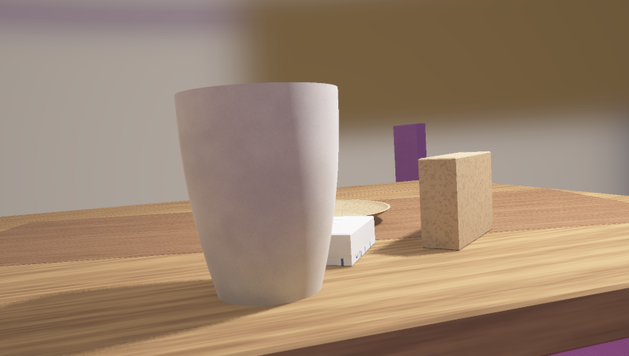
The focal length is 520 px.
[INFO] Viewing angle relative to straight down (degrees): 86
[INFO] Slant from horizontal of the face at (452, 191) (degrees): 90
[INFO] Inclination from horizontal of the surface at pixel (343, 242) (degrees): 90
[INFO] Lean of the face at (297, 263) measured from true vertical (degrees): 12
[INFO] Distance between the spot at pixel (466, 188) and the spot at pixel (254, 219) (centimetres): 19
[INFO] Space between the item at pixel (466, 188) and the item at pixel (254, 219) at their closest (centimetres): 9
